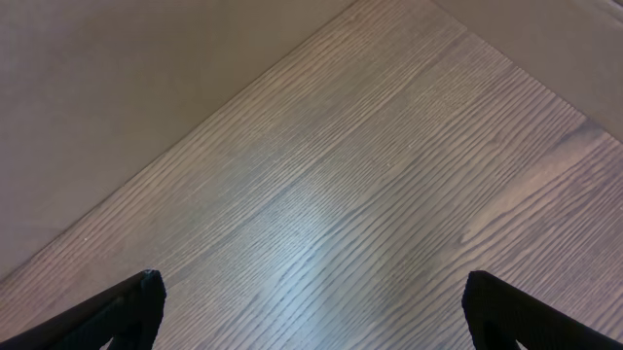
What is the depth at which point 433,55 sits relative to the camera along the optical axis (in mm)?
488

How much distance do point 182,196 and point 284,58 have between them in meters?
0.268

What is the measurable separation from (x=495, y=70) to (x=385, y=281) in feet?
1.156

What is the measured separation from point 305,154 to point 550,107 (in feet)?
1.174

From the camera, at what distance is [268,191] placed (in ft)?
1.482

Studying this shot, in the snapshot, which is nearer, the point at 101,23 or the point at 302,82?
the point at 101,23

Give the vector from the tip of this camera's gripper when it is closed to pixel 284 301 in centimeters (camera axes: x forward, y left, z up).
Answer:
(31.4, 3.1, -13.1)

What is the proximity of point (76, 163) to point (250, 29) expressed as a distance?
10.89 inches

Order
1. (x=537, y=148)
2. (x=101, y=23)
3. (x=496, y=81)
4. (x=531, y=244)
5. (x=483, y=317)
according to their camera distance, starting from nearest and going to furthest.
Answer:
(x=483, y=317)
(x=101, y=23)
(x=531, y=244)
(x=537, y=148)
(x=496, y=81)

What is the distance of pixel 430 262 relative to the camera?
0.405 meters

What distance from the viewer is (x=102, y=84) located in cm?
33.0

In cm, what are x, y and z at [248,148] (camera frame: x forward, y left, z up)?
(47.3, 9.0, 3.8)

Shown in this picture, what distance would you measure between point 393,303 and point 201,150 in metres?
0.346

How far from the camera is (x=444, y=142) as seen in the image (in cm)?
44.7

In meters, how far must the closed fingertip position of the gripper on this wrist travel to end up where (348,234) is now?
0.337

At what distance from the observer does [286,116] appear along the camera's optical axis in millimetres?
481

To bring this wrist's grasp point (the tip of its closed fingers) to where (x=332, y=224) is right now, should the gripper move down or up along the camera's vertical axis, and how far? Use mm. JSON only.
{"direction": "down", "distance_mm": 34}

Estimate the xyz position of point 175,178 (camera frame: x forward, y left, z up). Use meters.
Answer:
(0.470, 0.198, -0.007)

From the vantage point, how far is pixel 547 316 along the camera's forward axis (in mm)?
65

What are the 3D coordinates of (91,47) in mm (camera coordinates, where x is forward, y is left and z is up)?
(294, 205, 119)

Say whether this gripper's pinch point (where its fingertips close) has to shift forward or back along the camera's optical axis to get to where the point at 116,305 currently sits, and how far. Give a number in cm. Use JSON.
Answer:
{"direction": "back", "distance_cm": 2.1}

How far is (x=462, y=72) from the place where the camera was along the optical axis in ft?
1.559

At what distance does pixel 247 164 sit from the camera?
46.5 cm

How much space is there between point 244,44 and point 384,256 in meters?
0.340

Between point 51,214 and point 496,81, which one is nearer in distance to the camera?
point 51,214

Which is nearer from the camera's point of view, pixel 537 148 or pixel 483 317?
pixel 483 317

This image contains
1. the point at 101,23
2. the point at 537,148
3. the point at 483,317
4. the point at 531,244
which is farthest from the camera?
the point at 537,148
